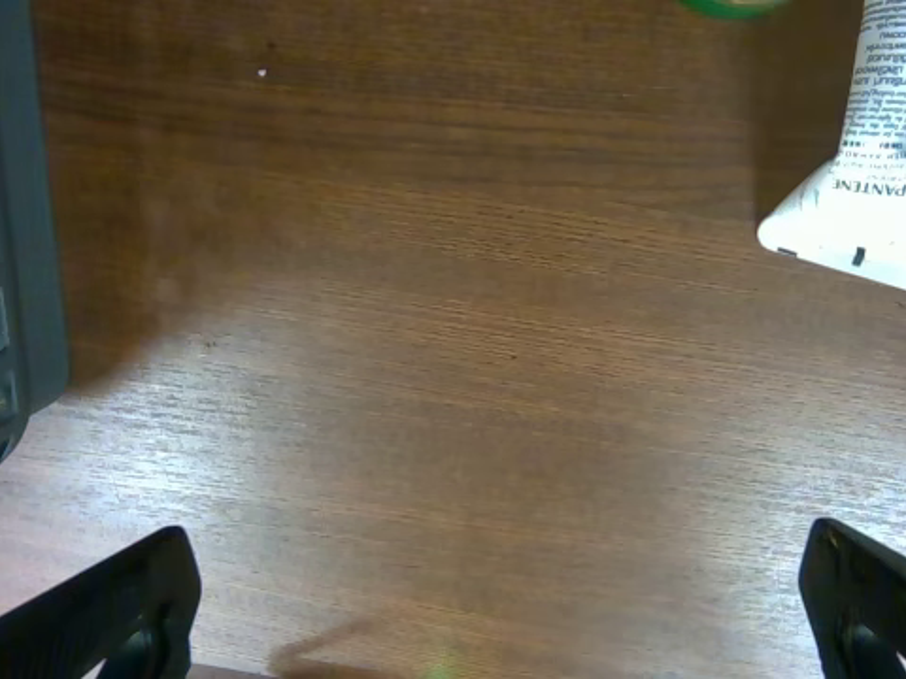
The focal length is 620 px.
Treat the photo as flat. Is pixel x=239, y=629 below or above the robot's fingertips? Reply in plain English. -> Pixel x=239, y=629 appears below the robot's fingertips in the photo.
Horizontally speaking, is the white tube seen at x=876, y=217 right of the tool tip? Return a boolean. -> true
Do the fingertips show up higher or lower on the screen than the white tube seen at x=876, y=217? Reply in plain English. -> The fingertips are lower in the 2D image.
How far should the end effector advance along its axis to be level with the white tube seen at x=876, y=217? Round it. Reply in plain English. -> The gripper's remaining advance to be level with the white tube seen at x=876, y=217 is 5 in.
